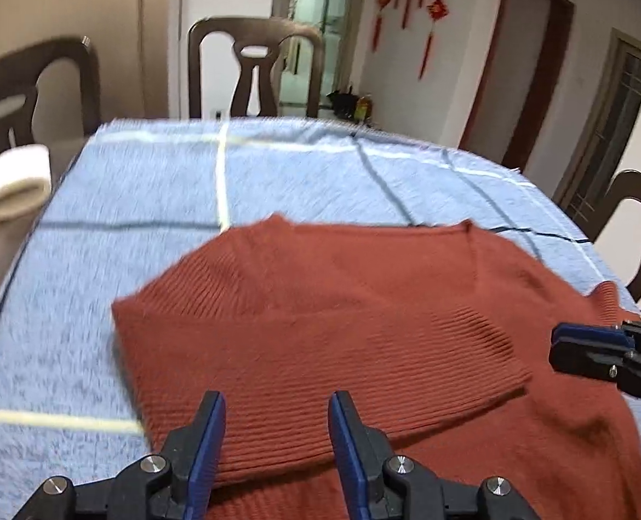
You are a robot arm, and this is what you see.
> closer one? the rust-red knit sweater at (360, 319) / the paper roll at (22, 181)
the rust-red knit sweater
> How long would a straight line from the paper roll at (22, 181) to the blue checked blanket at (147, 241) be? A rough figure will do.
0.19 m
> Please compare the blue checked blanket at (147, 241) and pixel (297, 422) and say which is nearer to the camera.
pixel (297, 422)
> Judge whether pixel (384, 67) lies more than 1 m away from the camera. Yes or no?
yes
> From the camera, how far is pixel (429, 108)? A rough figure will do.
2.29 m
